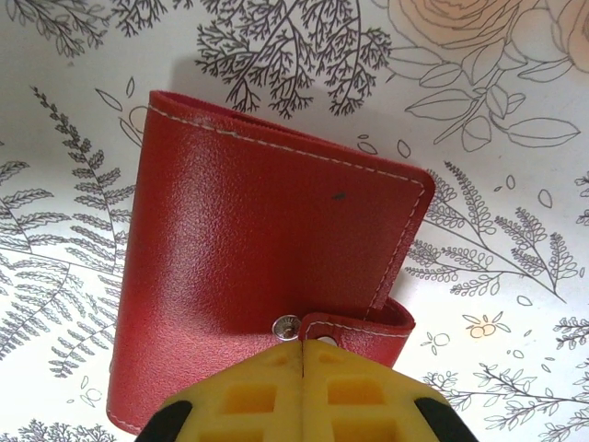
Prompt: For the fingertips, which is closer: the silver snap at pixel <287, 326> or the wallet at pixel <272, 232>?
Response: the silver snap

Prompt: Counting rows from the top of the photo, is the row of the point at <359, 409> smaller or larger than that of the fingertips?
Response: larger

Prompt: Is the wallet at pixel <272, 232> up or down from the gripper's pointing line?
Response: up

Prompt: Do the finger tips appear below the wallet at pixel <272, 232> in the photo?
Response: yes

